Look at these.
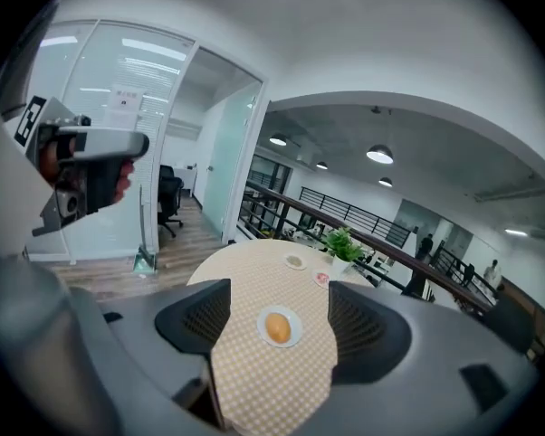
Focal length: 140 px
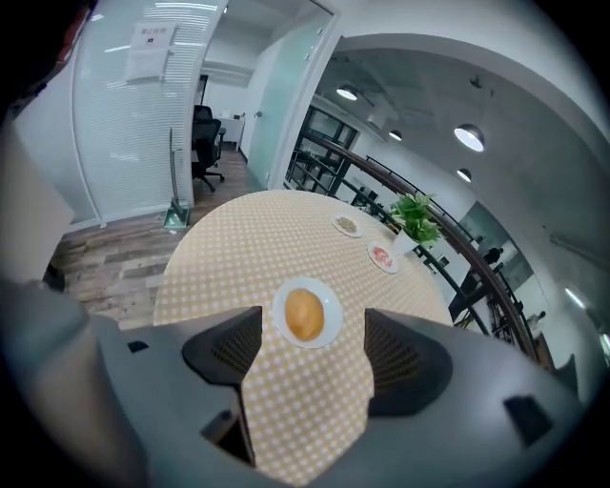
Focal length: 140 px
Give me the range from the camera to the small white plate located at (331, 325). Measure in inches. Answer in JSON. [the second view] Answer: {"answer_in": 10.8}
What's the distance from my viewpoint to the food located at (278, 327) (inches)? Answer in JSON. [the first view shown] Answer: {"answer_in": 13.0}
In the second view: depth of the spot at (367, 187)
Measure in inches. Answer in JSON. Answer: {"answer_in": 259.6}
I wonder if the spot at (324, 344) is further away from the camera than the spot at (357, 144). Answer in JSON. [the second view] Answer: {"answer": false}
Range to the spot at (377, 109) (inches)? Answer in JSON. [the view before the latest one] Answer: {"answer_in": 61.9}
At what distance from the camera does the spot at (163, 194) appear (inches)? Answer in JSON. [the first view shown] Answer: {"answer_in": 54.8}
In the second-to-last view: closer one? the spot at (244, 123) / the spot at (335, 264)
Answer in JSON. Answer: {"answer": "spot at (335, 264)"}
